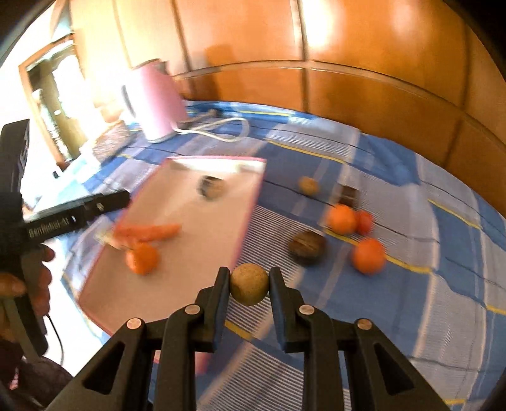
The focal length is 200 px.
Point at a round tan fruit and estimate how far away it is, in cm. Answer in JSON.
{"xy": [248, 283], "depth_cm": 10.9}
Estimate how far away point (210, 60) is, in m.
0.420
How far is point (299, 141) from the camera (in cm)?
35.9
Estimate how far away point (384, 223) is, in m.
0.225
